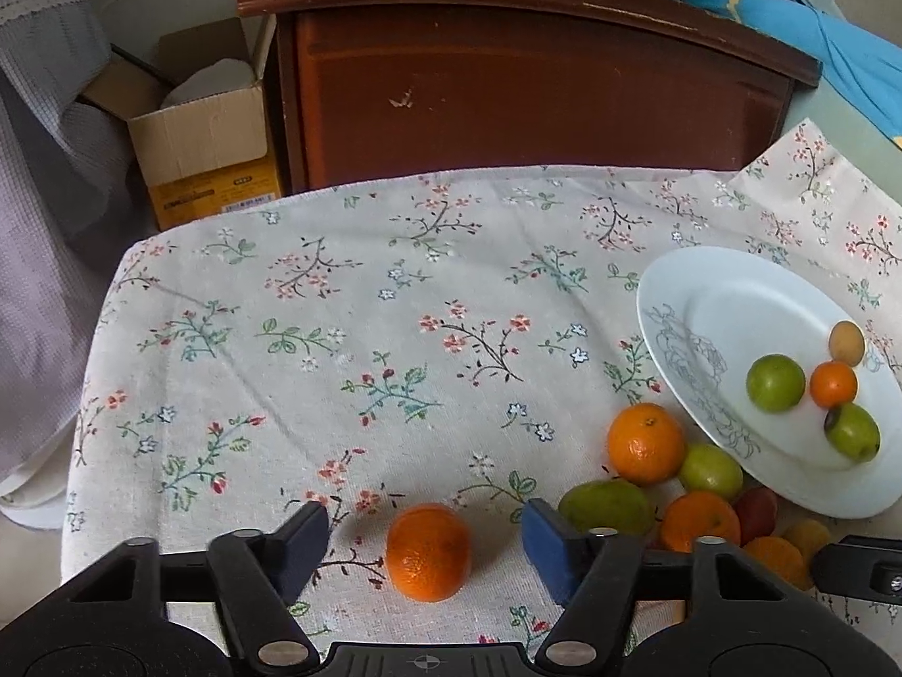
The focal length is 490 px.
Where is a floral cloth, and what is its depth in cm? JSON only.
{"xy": [370, 351], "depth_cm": 23.1}
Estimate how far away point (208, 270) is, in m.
0.267
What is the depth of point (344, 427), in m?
0.203
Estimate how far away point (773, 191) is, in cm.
35.5
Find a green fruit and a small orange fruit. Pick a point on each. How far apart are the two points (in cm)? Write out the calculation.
Green fruit: pixel (776, 384), depth ≈ 19.3 cm
Small orange fruit: pixel (428, 541), depth ≈ 14.4 cm
Difference across the image ≈ 17.4 cm
Depth difference = 19.3 − 14.4 = 4.9 cm
Total distance = √(difference across the image² + depth difference²) = √(17.4² + 4.9²) = 18.1 cm
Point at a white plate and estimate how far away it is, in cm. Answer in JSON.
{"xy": [714, 310], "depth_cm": 25.8}
